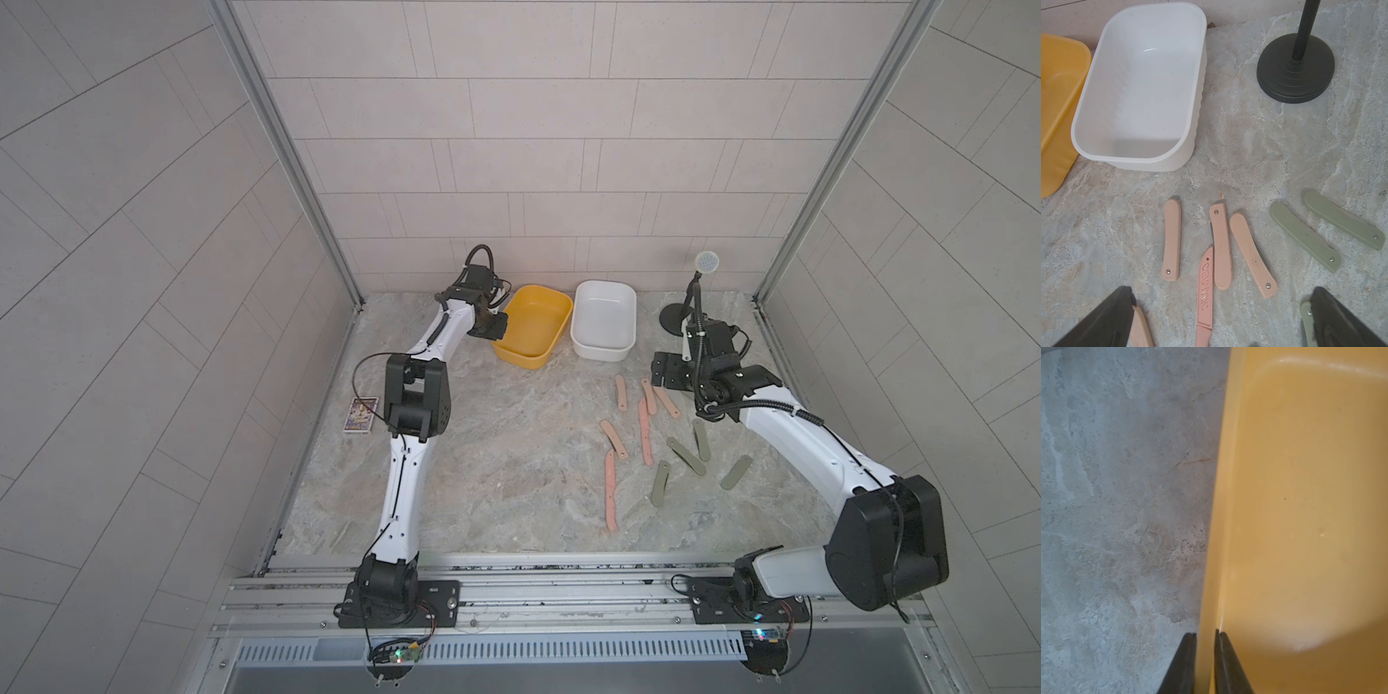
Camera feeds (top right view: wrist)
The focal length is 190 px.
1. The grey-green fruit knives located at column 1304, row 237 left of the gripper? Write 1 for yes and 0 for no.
0
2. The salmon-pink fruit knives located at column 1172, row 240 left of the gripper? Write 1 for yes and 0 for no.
1
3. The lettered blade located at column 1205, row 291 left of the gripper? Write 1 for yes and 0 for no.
1
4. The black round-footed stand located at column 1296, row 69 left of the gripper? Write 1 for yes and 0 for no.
0
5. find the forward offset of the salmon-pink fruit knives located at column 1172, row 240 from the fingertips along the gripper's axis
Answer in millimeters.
about 140 mm
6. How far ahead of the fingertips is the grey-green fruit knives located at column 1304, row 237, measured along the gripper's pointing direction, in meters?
about 0.124 m
